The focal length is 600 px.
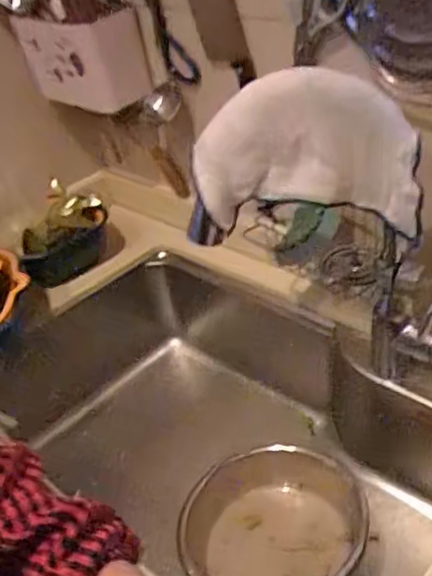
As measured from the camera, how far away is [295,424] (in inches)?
37.82

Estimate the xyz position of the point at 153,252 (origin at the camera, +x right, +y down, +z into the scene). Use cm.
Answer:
(-10.5, -5.8, 106.2)

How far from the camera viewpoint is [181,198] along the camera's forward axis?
1071 mm

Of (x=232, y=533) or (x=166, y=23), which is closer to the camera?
(x=232, y=533)

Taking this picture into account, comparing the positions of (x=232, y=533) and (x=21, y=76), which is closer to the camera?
(x=232, y=533)

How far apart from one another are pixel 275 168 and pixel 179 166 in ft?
1.526

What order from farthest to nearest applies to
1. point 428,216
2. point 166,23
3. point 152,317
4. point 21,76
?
point 152,317 > point 21,76 > point 166,23 > point 428,216

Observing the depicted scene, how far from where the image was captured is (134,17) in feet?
3.038

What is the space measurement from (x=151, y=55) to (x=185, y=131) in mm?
116

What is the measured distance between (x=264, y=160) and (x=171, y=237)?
0.564 metres

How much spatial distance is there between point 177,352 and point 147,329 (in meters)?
0.070

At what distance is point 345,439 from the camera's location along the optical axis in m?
0.850

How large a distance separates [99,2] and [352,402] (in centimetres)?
69.3

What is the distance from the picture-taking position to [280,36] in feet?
2.446

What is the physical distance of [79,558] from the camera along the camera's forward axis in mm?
353

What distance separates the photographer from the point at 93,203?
1022mm

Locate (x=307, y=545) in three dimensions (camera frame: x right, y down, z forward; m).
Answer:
(0.117, 0.332, 0.734)

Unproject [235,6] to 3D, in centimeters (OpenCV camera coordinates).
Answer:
(2.7, -34.8, 78.0)

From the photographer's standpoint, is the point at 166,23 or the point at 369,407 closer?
the point at 369,407

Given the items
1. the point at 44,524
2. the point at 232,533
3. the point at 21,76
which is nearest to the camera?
the point at 44,524

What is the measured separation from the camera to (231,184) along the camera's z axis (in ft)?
2.013

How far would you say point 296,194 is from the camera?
0.584m

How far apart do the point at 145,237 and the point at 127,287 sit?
0.105 meters
